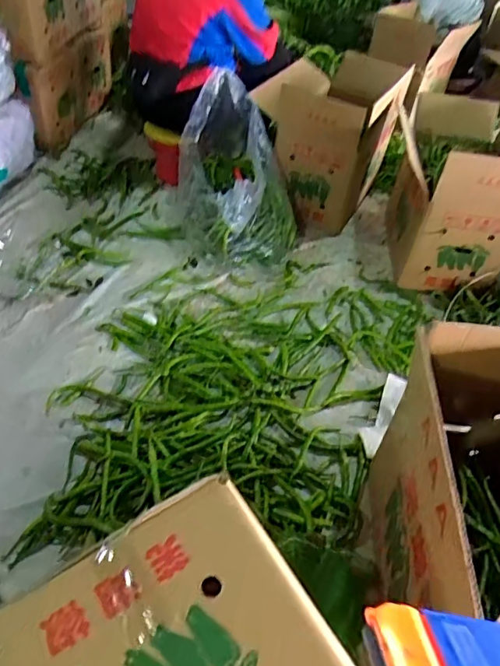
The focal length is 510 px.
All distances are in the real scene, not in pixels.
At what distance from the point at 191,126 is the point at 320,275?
723 millimetres

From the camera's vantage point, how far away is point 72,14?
209.8 centimetres

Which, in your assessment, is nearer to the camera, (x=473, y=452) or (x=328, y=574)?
(x=328, y=574)

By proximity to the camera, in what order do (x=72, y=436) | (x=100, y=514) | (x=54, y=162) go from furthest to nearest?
(x=54, y=162)
(x=72, y=436)
(x=100, y=514)

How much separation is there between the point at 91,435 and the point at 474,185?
4.237ft

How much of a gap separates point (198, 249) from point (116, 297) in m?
0.360

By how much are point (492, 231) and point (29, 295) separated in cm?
146.7

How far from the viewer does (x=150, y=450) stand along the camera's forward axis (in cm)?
119.5

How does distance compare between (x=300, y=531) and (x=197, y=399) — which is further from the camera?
(x=197, y=399)

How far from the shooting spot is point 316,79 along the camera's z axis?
85.12 inches

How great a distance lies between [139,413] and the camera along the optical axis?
4.235 feet

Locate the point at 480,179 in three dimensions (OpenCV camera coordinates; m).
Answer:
(0.675, -0.449, 1.477)

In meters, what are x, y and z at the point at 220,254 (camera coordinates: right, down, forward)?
(-0.099, -0.260, 1.664)

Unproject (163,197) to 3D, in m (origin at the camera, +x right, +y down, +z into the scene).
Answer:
(-0.342, -0.540, 2.010)

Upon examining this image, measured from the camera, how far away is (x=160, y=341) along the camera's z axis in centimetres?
147.8

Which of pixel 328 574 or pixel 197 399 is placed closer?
pixel 328 574

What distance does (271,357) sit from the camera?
147.7cm

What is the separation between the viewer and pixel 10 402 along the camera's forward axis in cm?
129.2

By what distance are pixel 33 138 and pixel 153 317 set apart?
106.4 centimetres

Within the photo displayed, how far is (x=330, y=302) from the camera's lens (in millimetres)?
1680

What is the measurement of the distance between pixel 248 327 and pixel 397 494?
0.721m

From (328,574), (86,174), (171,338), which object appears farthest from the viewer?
(86,174)

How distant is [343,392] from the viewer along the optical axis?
141.0cm
